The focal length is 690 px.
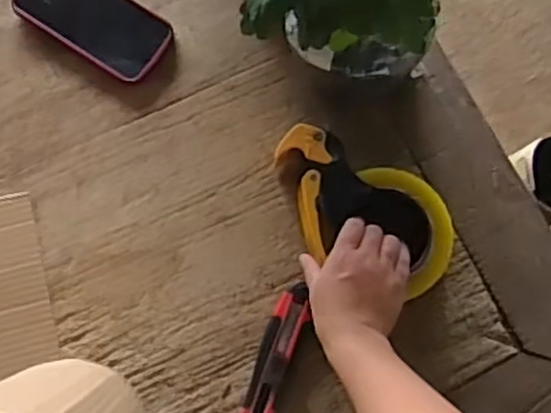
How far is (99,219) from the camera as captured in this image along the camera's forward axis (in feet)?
2.21

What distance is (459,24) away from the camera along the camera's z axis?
53.37 inches

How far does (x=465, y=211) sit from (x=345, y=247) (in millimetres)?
156

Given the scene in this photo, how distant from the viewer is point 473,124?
27.19 inches

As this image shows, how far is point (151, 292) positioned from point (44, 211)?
13.1 centimetres

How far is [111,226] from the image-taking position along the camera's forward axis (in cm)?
67.3

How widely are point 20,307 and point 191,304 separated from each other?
0.16m

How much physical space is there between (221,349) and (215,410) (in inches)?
2.14

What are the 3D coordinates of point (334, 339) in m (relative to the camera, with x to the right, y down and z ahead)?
(0.047, 0.106, 0.557)

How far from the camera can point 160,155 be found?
68.6 cm

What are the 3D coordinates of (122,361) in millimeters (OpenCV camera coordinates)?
(-140, 142, 647)

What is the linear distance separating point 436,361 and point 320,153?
0.725 feet

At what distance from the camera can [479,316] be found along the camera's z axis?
0.65m

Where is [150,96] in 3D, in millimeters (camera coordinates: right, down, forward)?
(-126, -111, 699)

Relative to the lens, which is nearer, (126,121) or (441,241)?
(441,241)

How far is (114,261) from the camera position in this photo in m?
0.67

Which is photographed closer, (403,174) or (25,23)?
(403,174)

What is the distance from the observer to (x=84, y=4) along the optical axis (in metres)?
0.70

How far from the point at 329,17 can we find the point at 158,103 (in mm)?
253

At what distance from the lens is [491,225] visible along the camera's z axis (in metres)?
0.67
